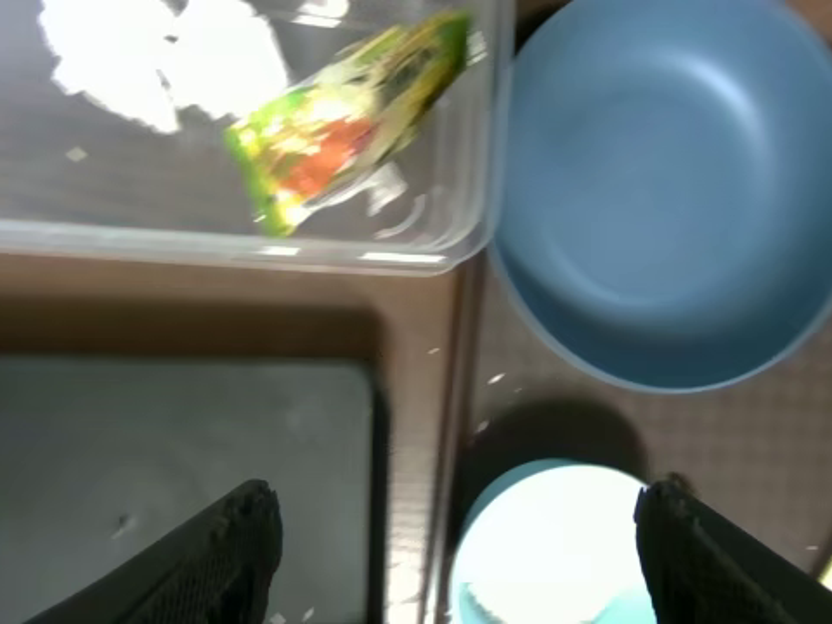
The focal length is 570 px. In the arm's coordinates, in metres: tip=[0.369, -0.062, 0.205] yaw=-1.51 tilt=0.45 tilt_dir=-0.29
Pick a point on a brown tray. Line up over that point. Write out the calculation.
Brown tray: at (767, 439)
Spot straight below the gripper: (389, 360)
Offset right in the picture: about 0.228 m
Offset up in the picture: about -0.050 m
Picture right, in the arm's axes = (cos(yaw), sin(yaw)) = (cos(-1.51), sin(-1.51)) = (0.061, -0.998)
Picture up, in the arm's axes = (-sin(yaw), cos(yaw)) = (0.998, 0.061)
Move = offset right * picture right + offset up * picture up = 0.228 * (0.061, -0.998) + (-0.050) * (0.998, 0.061) = (-0.036, -0.231) m
Target = tip + move = (0.369, -0.062) + (-0.036, -0.231) = (0.333, -0.293) m
Length of the move = sqrt((-0.036)^2 + (-0.231)^2) = 0.234 m
Lined up before moving (within 0.02 m)? 0.234 >= 0.02, so no
